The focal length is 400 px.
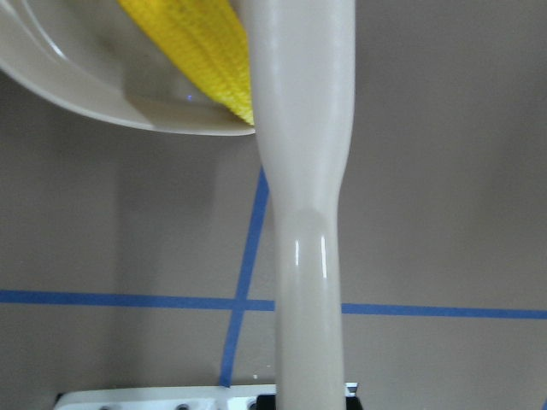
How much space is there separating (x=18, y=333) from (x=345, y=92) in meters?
0.276

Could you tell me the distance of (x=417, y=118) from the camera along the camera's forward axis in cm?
29.9

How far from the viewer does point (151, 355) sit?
0.993 feet

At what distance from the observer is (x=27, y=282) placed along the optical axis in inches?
10.44

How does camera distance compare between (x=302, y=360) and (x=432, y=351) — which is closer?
(x=302, y=360)

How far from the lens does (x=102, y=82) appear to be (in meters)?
0.223

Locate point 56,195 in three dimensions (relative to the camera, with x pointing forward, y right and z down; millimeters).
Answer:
(254, -140, -6)

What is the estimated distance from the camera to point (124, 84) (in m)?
0.228

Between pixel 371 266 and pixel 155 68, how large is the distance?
22.1 cm

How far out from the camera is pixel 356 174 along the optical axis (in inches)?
11.84

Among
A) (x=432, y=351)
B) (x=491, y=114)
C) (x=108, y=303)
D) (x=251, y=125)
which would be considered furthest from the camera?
(x=432, y=351)

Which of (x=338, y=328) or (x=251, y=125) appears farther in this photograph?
(x=251, y=125)

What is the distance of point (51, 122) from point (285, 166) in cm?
18.3

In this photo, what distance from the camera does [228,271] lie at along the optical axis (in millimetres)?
299

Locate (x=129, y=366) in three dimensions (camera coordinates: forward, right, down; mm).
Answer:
(301, -110, 124)

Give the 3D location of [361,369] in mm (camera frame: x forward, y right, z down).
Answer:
(358, 78, 150)

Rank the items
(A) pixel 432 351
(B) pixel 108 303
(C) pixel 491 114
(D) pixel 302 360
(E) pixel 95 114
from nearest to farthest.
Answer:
(D) pixel 302 360 < (E) pixel 95 114 < (B) pixel 108 303 < (C) pixel 491 114 < (A) pixel 432 351

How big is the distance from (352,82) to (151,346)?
9.92 inches

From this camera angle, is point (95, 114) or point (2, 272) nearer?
point (95, 114)

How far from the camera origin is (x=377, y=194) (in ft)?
1.017

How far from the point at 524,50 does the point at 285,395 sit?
12.48 inches

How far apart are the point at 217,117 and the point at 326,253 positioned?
14.4 centimetres

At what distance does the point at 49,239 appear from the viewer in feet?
0.855
